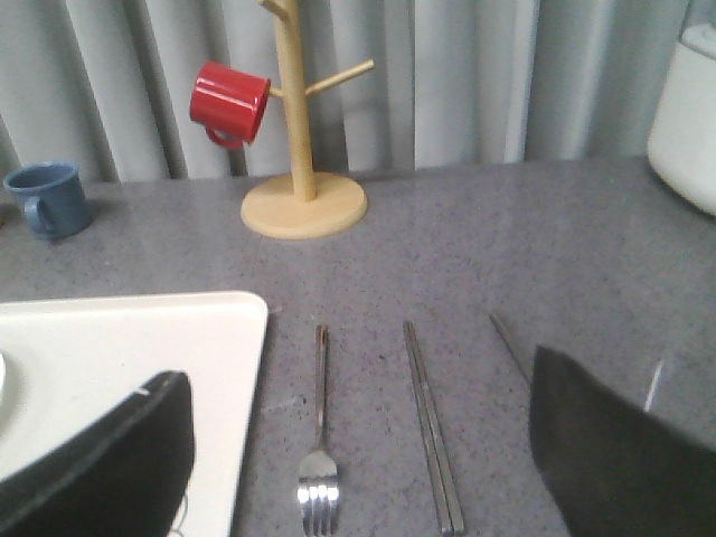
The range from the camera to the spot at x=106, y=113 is 68.9 centimetres.
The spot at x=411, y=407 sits 39.9 centimetres from the camera.
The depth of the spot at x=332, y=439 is 37.9 centimetres.
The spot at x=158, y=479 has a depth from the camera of 9.7 centimetres.
